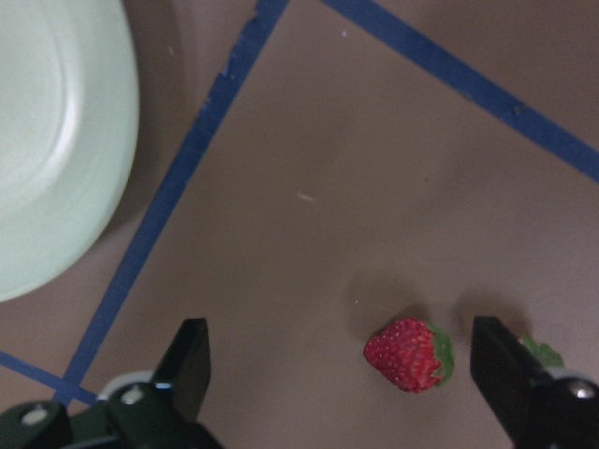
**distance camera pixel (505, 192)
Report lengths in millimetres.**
It's about 182 mm away.

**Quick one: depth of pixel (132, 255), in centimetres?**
Estimated at 20.1 cm.

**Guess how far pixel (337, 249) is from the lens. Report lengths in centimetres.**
19.6 cm from the camera.

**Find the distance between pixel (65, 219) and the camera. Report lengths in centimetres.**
It's 17.7 cm away.

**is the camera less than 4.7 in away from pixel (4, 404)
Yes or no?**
No

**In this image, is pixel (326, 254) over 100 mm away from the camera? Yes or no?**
Yes

